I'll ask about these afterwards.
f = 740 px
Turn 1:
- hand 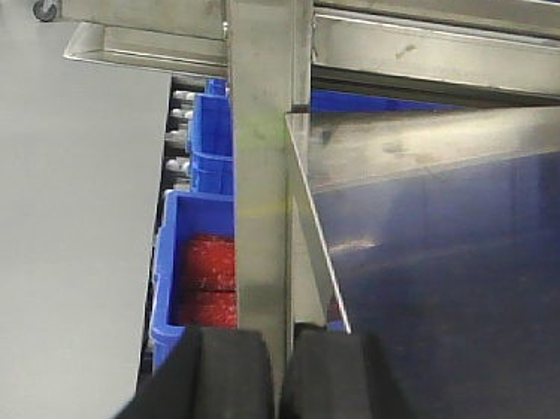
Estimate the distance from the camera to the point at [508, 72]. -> Roughly 0.608 metres
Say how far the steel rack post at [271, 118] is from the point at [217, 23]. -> Roughly 0.089 metres
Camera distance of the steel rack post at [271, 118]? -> Roughly 0.568 metres
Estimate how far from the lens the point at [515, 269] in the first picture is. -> Roughly 0.372 metres
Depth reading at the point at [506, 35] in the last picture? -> Roughly 0.608 metres
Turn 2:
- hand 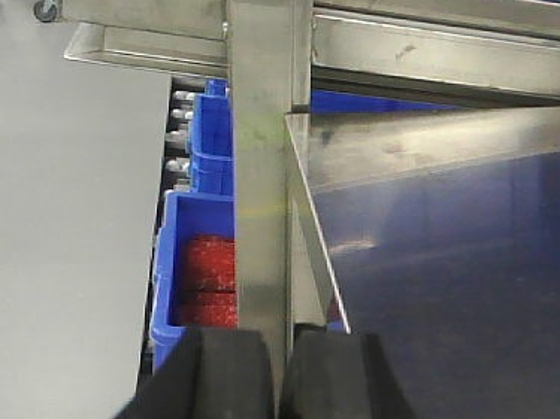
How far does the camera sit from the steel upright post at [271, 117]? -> Roughly 0.579 metres
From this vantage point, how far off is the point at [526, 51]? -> Roughly 0.602 metres
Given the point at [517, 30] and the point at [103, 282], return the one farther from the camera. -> The point at [103, 282]
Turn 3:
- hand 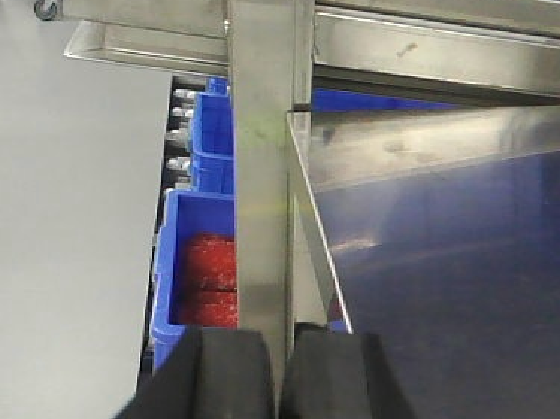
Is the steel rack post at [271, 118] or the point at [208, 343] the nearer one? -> The point at [208, 343]
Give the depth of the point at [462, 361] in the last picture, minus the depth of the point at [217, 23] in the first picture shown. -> -0.268 metres
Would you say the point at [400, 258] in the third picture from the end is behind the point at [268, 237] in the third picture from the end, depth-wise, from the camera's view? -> No
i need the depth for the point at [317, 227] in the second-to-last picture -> Roughly 0.412 metres
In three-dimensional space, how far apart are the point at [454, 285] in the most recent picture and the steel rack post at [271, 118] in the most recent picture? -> Roughly 0.262 metres
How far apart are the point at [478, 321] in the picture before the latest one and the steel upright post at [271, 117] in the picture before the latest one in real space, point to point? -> Roughly 0.289 metres
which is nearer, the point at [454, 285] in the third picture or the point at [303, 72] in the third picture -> The point at [454, 285] in the third picture
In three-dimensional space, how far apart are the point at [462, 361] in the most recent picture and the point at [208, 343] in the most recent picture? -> Roughly 0.227 metres
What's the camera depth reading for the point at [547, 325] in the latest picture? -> Roughly 0.333 metres
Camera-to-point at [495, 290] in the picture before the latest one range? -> Roughly 0.358 metres
